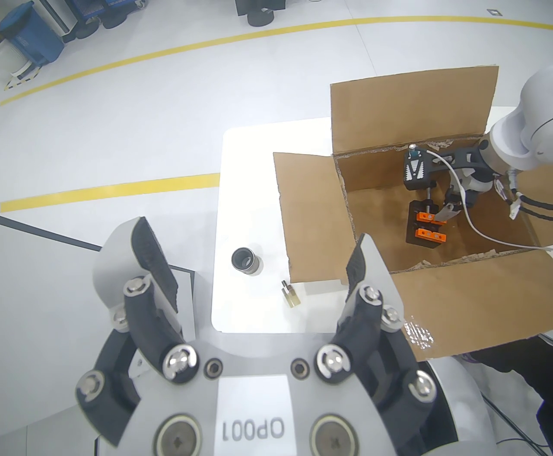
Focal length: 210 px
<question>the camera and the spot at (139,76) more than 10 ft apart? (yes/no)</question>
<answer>no</answer>
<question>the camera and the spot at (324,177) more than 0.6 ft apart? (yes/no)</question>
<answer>yes</answer>
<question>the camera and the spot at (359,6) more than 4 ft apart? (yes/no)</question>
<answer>yes</answer>
